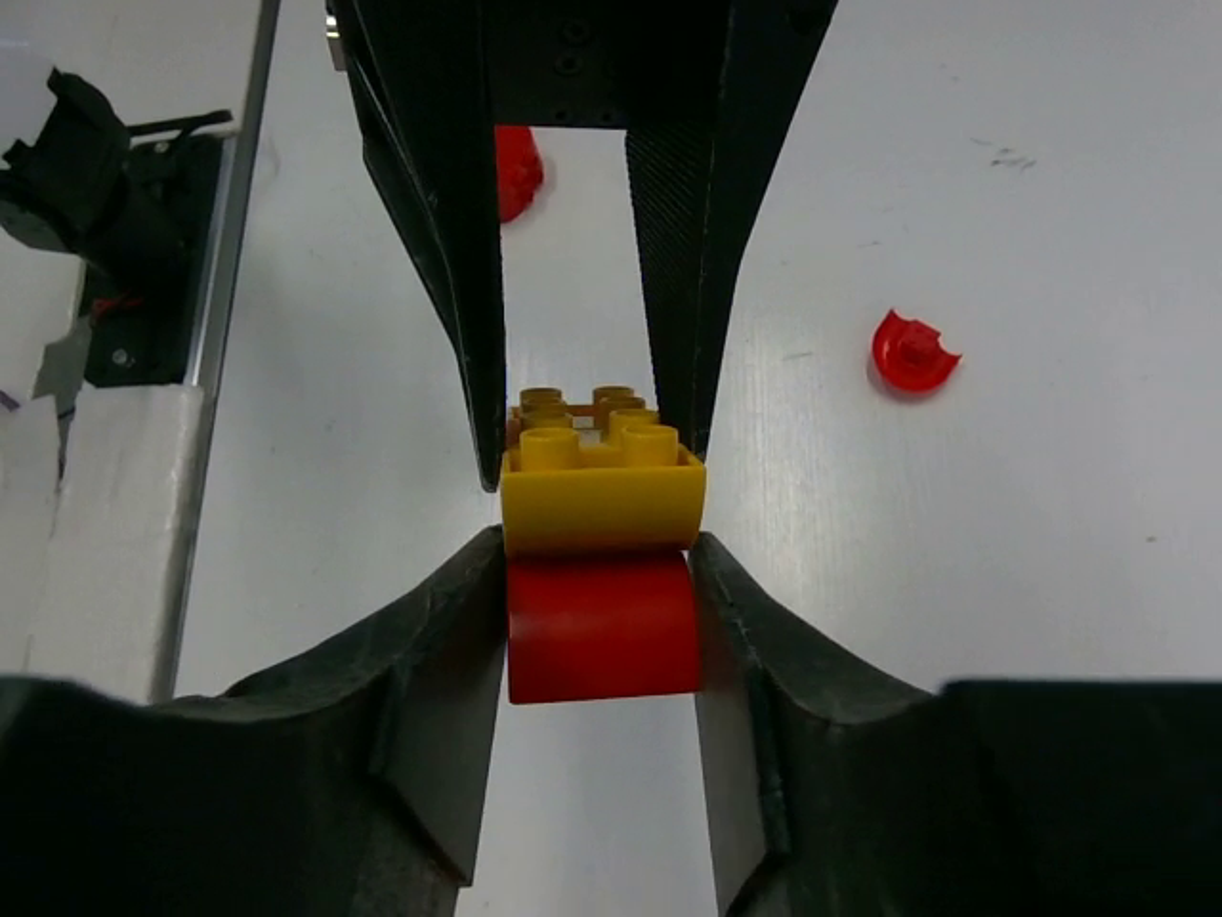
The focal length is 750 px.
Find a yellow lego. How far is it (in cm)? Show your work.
Position in the image: (600, 478)
Edge pixels: (502, 473), (702, 468)
Apparent span = √((702 − 502)² + (473 − 468)²) = 200 px
Actual span ≈ 3.2 cm
Distance from the camera = focal length × actual span ÷ apparent span = 750 × 3.2 ÷ 200 = 12.0 cm
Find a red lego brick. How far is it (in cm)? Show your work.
Position in the image: (600, 625)
Edge pixels: (597, 559), (605, 698)
Apparent span = √((605 − 597)² + (698 − 559)²) = 139 px
Actual span ≈ 2.2 cm
Distance from the camera = focal length × actual span ÷ apparent span = 750 × 2.2 ÷ 139 = 11.9 cm
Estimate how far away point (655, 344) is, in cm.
14.7
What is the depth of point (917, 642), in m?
0.39
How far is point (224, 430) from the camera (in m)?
0.49
